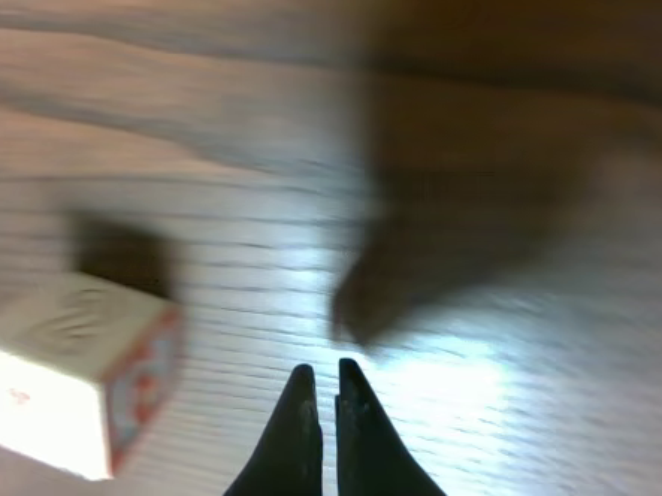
The sideways correction needed to align the end effector with the cube at column 69, row 362 is 0.045 metres to the left.
On the wrist cam picture, the cube at column 69, row 362 is away from where the fingers aim, vertically, by 0.010 metres up.
